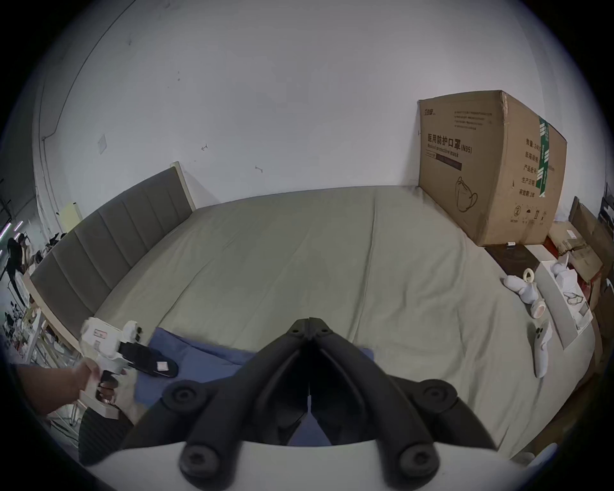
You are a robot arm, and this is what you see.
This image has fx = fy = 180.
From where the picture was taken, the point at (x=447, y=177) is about 58 centimetres away.
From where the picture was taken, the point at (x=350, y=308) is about 35 centimetres away.
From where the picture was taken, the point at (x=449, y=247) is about 44 centimetres away.
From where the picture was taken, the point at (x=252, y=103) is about 75 centimetres away.
